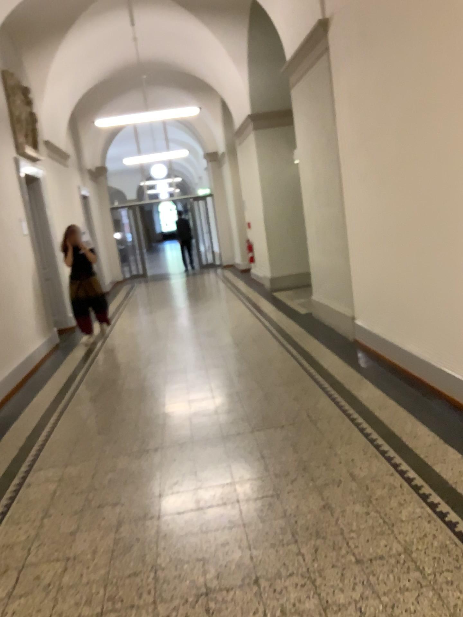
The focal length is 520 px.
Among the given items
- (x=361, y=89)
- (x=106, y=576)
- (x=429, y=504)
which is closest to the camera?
(x=106, y=576)

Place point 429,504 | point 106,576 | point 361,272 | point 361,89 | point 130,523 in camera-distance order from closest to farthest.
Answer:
point 106,576
point 429,504
point 130,523
point 361,89
point 361,272

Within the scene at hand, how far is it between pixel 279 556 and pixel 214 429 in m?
1.44

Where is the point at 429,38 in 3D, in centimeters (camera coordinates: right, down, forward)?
(116, -158, 306)

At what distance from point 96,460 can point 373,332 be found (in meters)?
2.67

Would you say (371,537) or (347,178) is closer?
(371,537)

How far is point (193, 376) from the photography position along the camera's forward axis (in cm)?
478

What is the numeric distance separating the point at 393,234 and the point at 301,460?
1938mm

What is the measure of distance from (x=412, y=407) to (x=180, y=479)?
1.61 m

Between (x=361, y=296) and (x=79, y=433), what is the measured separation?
8.95ft

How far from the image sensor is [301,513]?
242cm

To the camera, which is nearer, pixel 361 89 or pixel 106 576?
pixel 106 576

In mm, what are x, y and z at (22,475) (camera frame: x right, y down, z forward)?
(-1313, 1048, 3240)

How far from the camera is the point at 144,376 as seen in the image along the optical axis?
498 cm

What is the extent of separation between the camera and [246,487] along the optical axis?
2727 mm

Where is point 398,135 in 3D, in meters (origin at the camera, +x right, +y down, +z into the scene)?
(1.15, -1.19, 3.62)

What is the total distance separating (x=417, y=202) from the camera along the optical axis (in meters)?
3.48

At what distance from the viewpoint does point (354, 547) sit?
2.14m

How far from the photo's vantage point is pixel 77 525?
2.59m

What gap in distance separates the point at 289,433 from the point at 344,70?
3114 millimetres

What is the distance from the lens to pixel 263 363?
4.86 m

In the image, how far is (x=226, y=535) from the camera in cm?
233

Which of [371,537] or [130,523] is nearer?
[371,537]
